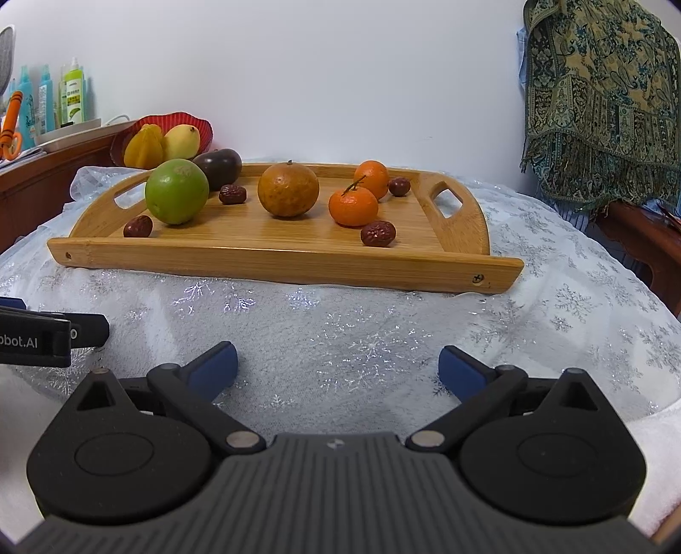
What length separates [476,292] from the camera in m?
0.20

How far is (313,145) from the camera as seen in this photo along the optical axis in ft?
2.22

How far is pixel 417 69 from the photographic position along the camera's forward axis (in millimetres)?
575

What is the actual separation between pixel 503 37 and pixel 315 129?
0.51m

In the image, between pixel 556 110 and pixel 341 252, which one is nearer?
pixel 341 252

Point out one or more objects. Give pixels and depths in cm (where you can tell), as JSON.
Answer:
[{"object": "green fruit", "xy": [177, 192], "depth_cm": 23.3}, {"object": "red bowl", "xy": [205, 132]}, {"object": "brownish orange", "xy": [288, 190], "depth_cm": 25.2}, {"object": "snowflake cloth", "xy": [341, 341], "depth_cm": 16.2}, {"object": "dark purple fruit", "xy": [219, 167], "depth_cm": 33.5}, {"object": "wooden tray", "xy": [273, 264], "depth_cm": 19.2}]

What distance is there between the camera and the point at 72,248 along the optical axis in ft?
0.64

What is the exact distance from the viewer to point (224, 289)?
0.633 ft

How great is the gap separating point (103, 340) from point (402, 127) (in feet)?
2.23

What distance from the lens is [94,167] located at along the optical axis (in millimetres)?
388

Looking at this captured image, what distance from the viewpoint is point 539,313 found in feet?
0.60

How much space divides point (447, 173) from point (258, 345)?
665 mm

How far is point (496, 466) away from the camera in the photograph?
0.04 m

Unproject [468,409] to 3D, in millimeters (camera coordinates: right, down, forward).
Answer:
(32, 33, 67)

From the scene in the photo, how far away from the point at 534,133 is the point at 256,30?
0.66 metres

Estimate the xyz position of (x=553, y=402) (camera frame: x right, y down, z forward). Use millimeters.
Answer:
(55, 33, 62)

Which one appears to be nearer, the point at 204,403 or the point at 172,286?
the point at 204,403

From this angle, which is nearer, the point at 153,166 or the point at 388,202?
the point at 388,202
